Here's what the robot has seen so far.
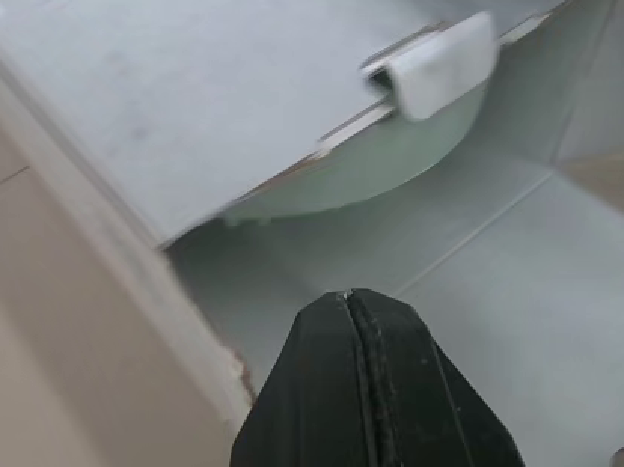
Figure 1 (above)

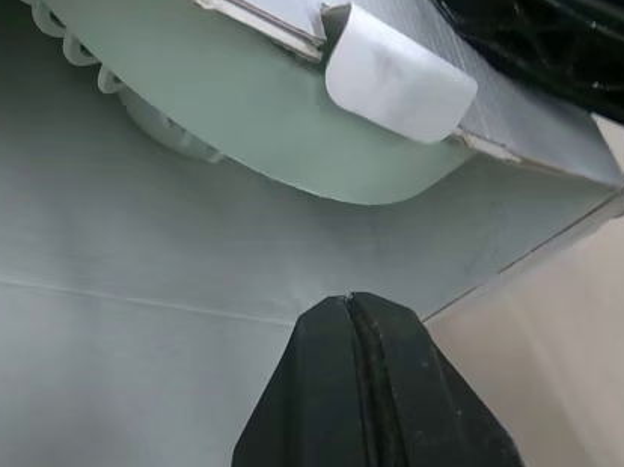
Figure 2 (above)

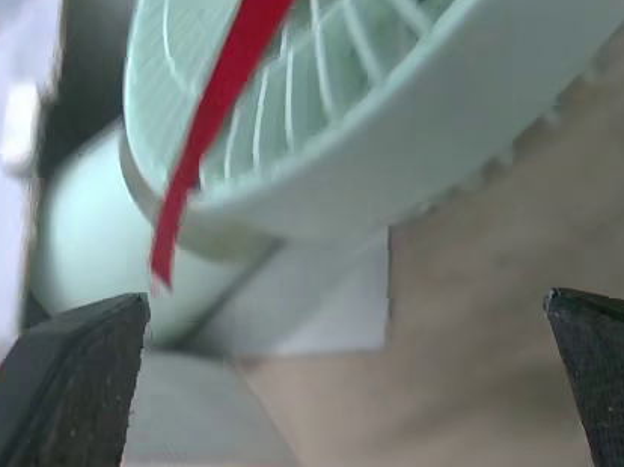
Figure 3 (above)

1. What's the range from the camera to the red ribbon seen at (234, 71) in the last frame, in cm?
10.4 centimetres.
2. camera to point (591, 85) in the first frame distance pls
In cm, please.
18.4 centimetres.
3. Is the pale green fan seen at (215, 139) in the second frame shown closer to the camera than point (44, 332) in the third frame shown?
No.
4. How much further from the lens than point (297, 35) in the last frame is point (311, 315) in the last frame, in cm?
9.9 centimetres.
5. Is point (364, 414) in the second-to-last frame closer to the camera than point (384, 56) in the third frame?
Yes.
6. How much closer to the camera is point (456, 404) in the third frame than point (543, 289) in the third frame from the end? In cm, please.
4.1 centimetres.
